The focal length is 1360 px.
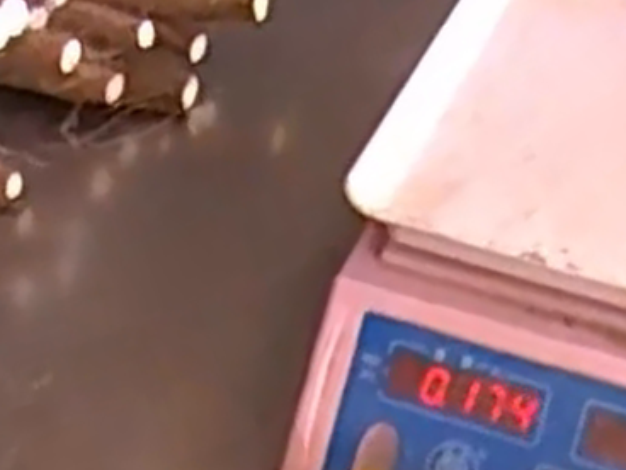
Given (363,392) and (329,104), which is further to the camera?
(329,104)

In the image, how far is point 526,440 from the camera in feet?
1.837

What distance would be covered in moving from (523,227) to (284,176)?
380 millimetres

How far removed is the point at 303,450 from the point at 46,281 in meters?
0.251

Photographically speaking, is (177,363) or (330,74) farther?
(330,74)

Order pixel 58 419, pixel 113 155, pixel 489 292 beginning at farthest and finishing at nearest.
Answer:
pixel 113 155 → pixel 58 419 → pixel 489 292

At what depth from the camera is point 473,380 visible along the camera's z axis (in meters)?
0.570

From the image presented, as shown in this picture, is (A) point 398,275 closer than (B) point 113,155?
Yes

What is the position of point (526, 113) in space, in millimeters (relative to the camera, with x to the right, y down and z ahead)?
(99, -56, 620)

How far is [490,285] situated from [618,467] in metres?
0.091

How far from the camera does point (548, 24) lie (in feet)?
2.221

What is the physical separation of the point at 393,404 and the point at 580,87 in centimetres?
18.0

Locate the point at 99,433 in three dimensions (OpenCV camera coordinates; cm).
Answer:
(-9.8, 9.1, 64.2)

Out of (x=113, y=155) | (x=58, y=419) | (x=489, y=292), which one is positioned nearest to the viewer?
(x=489, y=292)

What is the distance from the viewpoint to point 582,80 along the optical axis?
2.102 ft

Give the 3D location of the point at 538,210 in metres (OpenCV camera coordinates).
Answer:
(0.094, -0.010, 0.561)

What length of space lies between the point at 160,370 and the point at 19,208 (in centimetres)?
15.4

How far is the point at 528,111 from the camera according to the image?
0.621 meters

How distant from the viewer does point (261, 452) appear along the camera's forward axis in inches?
24.57

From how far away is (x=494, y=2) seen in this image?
2.225 ft

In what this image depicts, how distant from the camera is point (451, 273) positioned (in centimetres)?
57.6

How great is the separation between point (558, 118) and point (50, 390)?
0.275m

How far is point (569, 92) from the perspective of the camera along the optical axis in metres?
0.633
